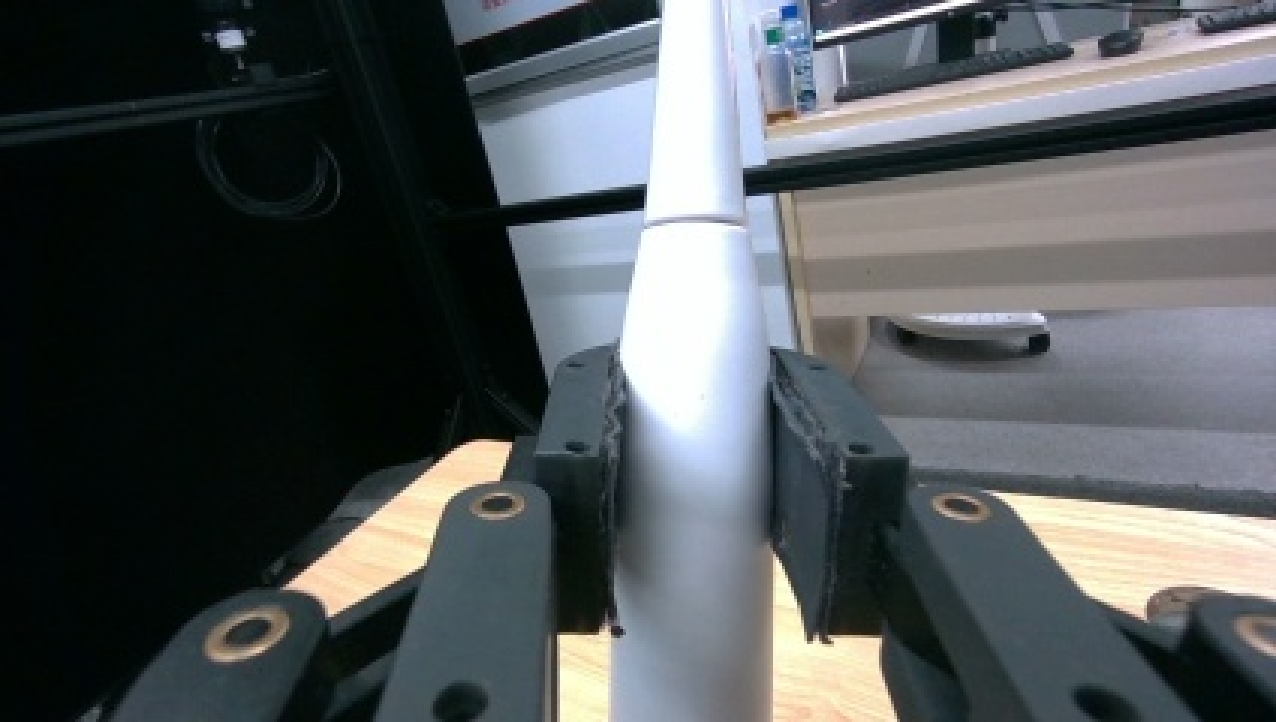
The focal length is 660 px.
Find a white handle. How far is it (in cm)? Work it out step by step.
Position in the image: (693, 452)
Endpoints: (621, 360), (768, 360)
Size in the image = 768 - 621 = 147 px
Physical size ≈ 2.2 cm
Depth = focal length × physical size / size in the image = 660 × 2.2 / 147 = 9.9 cm
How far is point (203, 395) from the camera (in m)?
1.142
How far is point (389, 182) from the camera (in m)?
1.352
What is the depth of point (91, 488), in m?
1.005
